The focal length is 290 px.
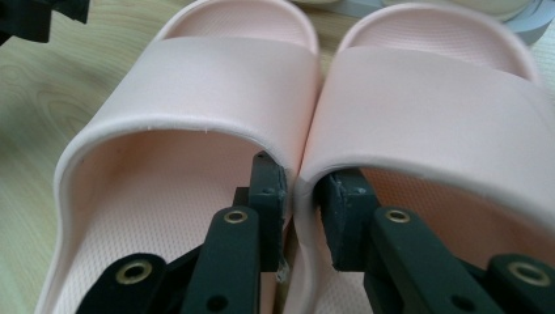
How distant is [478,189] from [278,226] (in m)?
0.05

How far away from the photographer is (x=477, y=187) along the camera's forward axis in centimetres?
7.5

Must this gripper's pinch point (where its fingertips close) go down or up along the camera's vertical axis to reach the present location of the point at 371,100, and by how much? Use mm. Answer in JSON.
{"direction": "up", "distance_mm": 26}

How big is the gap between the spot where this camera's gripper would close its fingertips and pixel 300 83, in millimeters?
45

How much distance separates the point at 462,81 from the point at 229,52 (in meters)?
0.09

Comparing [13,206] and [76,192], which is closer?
[76,192]

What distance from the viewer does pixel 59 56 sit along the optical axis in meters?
0.30

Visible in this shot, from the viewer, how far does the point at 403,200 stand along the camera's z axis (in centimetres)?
14.1

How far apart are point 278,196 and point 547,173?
0.08 metres

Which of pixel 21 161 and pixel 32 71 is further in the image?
pixel 32 71

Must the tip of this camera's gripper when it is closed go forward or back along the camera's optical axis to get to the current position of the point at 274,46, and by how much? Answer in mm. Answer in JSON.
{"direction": "forward", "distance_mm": 33}

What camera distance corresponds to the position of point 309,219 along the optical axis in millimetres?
96

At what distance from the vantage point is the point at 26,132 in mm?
258

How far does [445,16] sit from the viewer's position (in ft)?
0.49

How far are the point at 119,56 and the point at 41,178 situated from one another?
0.418 feet

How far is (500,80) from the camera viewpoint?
0.11 metres

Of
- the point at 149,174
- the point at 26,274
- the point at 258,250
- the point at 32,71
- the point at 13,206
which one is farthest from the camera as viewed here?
the point at 32,71

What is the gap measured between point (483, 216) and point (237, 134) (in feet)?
0.36

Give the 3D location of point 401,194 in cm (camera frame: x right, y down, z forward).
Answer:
(6.3, 1.9, 14.4)

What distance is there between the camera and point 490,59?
150mm

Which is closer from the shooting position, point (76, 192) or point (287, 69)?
point (76, 192)

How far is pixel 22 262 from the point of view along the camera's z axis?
193mm

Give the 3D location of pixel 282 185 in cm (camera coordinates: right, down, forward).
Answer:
(0.2, 0.8, 8.3)

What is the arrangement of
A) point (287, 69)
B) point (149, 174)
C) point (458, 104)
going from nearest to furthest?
1. point (458, 104)
2. point (287, 69)
3. point (149, 174)

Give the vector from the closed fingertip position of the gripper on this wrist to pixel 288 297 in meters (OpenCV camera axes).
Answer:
(-0.004, 0.056, 0.014)

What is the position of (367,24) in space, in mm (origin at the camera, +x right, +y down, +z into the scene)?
(52, -77, 164)

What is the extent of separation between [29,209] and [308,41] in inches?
9.35
